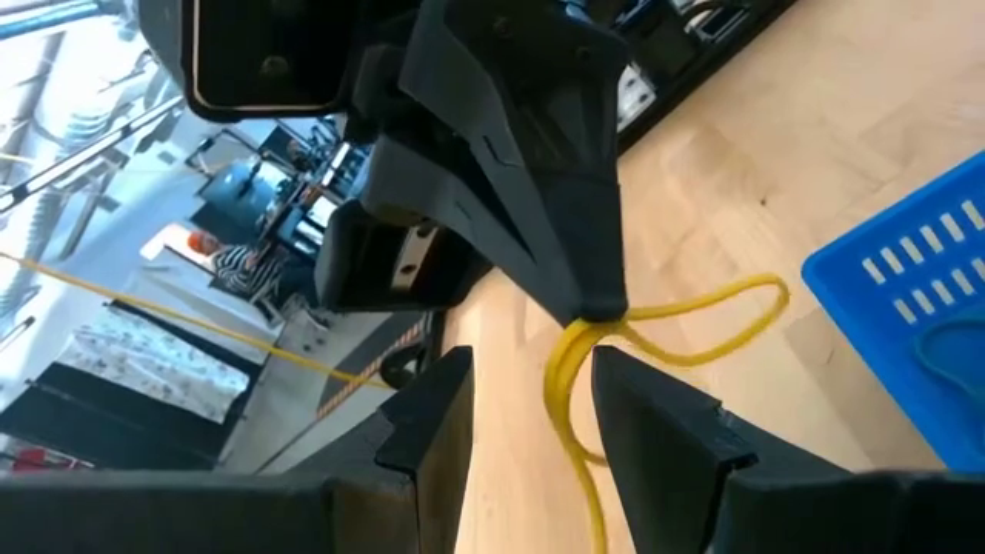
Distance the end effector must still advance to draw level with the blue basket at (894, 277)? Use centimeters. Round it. roughly 8 centimeters
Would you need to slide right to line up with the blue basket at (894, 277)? yep
